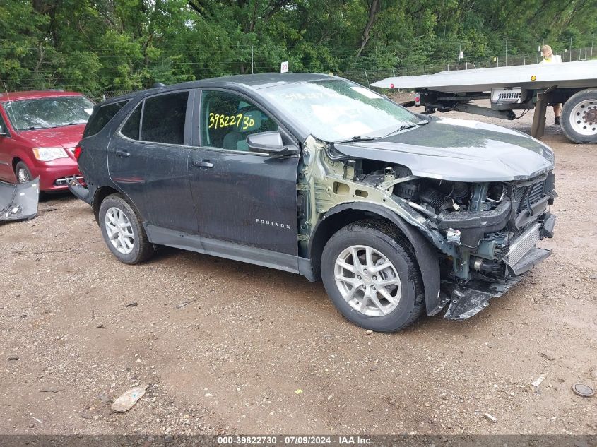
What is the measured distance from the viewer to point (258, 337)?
12.6 ft

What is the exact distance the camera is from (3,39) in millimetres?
12961

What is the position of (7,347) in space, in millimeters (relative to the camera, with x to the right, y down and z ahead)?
(-2332, 996, 4012)

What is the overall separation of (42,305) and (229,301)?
71.8 inches

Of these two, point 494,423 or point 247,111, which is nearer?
point 494,423

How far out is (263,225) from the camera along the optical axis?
4.09m

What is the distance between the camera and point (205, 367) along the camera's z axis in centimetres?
352

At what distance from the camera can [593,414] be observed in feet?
9.11

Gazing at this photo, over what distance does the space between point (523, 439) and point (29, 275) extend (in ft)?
16.5

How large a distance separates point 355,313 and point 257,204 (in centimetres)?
117

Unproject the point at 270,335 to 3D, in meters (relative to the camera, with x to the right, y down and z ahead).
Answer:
(-0.22, 0.86, 3.87)

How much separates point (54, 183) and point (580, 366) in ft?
25.9

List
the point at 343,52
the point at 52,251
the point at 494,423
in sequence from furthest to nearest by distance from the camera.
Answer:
the point at 343,52
the point at 52,251
the point at 494,423

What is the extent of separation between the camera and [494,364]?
3279 millimetres

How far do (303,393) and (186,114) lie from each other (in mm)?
2709

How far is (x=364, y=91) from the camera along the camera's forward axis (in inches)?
195

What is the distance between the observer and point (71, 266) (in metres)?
5.64

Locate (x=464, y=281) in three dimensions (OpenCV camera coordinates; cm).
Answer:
(117, 41, 354)

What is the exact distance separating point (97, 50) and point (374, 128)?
542 inches

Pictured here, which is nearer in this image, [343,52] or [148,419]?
[148,419]

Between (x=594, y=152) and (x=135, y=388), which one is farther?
(x=594, y=152)

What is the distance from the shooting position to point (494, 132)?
421 centimetres

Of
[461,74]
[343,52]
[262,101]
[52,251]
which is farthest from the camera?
[343,52]
